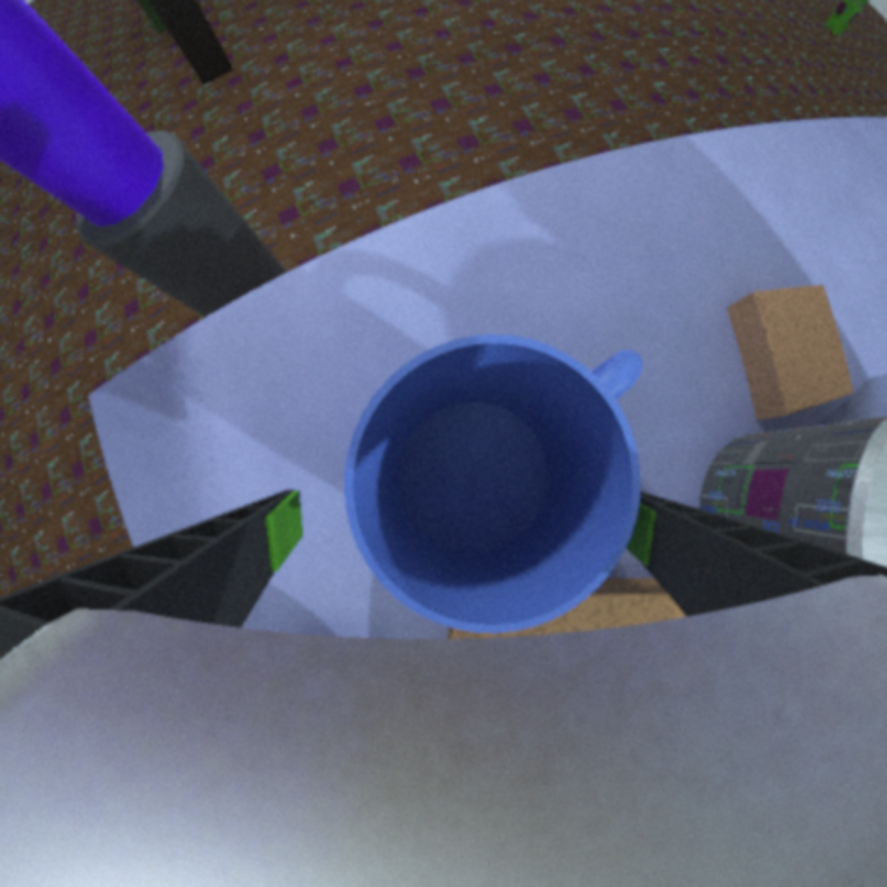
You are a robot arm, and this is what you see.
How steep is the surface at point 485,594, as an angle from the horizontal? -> about 89°
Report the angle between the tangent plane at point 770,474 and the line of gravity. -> about 0°
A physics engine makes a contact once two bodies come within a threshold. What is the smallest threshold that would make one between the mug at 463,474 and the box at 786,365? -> about 10.1 cm
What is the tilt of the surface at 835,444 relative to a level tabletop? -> about 90°
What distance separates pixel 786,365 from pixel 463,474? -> about 17.7 cm
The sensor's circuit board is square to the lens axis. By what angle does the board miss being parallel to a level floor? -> about 3°
